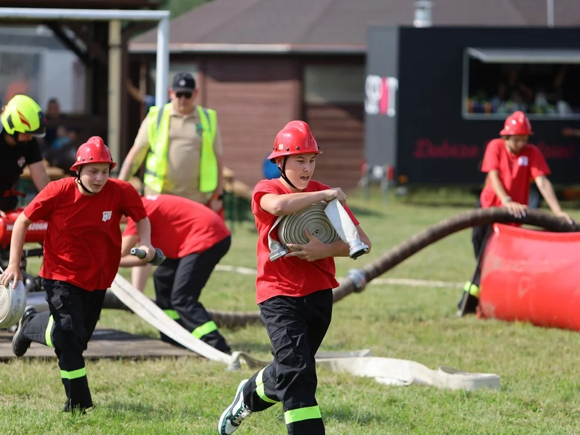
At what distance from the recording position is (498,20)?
46875 mm

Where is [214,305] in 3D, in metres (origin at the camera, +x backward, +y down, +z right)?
(-20.21, 0.88, -0.76)

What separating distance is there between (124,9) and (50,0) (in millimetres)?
1958

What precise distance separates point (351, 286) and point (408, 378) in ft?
14.4

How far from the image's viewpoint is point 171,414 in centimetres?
1212

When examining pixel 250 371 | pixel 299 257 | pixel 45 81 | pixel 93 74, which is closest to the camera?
pixel 299 257

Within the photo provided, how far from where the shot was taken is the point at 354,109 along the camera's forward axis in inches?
1840

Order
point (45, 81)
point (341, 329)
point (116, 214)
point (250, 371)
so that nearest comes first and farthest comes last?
point (116, 214), point (250, 371), point (341, 329), point (45, 81)

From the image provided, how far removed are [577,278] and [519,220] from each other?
7.07 feet

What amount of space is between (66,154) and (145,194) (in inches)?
734

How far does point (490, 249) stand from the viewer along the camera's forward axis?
19503mm

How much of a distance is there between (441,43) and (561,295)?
23.2 metres

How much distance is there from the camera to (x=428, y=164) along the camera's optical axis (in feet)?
134

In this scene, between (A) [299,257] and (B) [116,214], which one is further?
(B) [116,214]

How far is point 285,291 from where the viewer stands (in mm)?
10329

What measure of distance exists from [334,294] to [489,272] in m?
1.98

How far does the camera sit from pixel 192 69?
46.9m

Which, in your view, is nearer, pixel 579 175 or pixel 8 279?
pixel 8 279

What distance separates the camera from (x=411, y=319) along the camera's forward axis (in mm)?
19212

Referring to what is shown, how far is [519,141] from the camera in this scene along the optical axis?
19501 mm

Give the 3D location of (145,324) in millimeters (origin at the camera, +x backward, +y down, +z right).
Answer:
(-18306, 968, -1308)

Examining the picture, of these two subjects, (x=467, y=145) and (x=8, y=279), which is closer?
(x=8, y=279)

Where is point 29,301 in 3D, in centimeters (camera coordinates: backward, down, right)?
(-1631, 68, -210)
